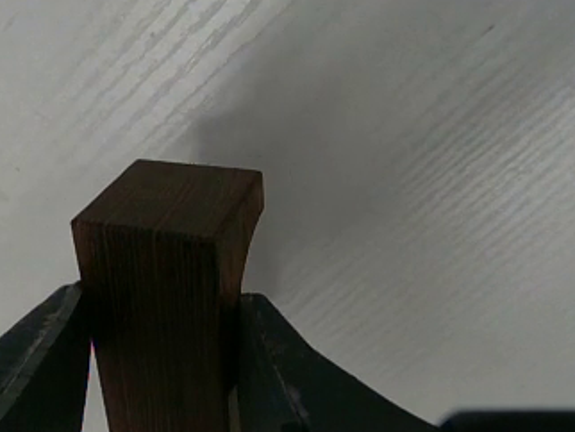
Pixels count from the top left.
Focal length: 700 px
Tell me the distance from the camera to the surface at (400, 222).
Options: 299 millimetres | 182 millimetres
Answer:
182 millimetres
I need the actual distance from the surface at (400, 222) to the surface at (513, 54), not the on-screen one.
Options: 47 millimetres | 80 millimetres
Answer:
47 millimetres
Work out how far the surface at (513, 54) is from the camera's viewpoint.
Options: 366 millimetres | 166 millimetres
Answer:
166 millimetres
